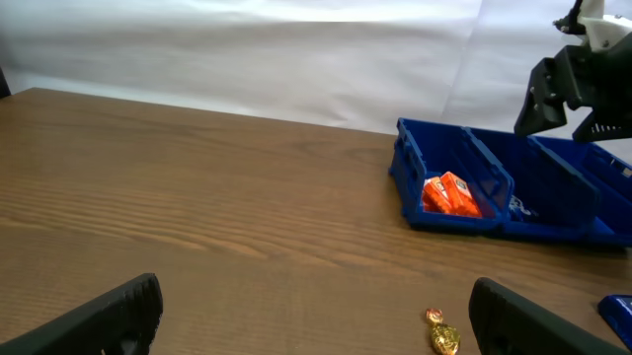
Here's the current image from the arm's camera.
Looking down from my wrist, is the orange pack near (x=464, y=203) off to my left? -> No
What side-to-side motion aligns the claw with the blue three-compartment tray near (x=569, y=180)? Answer in centimeters. Just the number. Use signs: + is right. -> 29.4
Give the depth of the blue three-compartment tray near (x=569, y=180) relative to the camera. Answer in centimeters. Just the number. -> 38.0
Along the approach direction, how far must the gripper still advance to reach the orange pack near (x=464, y=203)? Answer in centimeters. Just the number. -> 26.1
